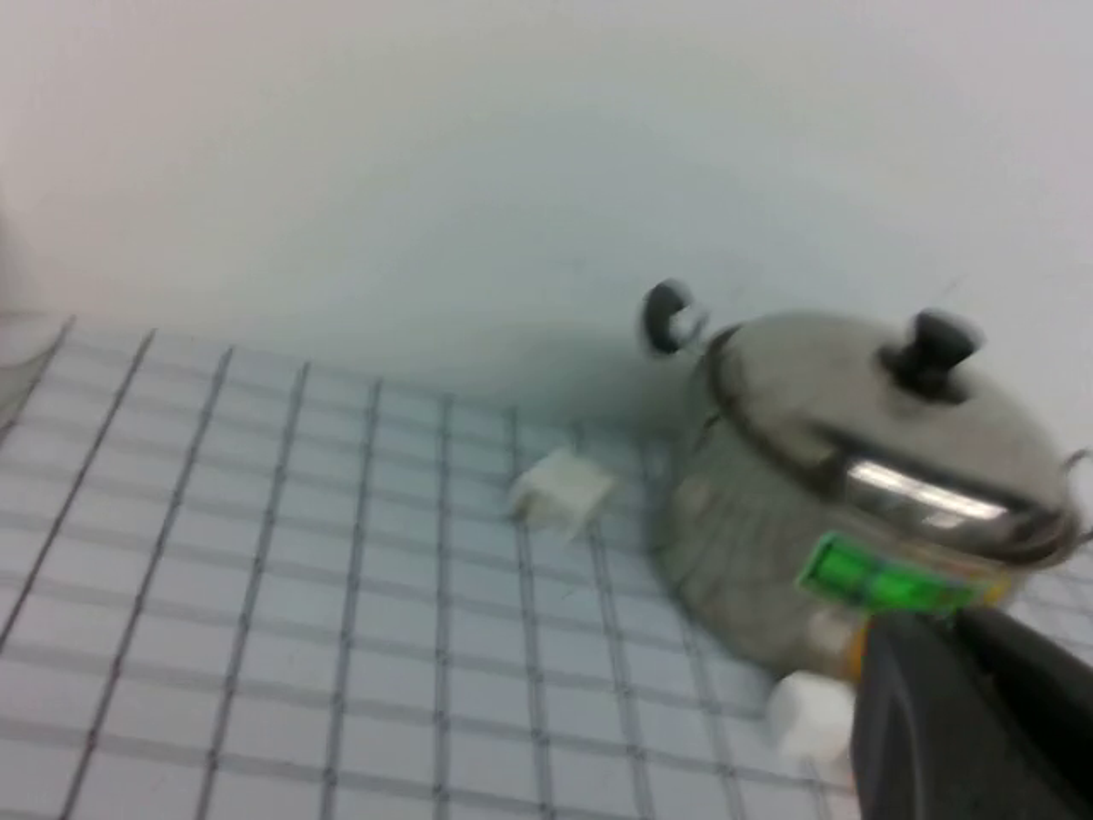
Quick question, how long is the lid near x=878, y=417 in inches? Reply in plain English.
A ruler laid along the lid near x=878, y=417 would read about 7.7 inches.

Range to the lid near x=878, y=417 in inches? Reply in plain English.
The scene depth at the lid near x=878, y=417 is 20.6 inches.

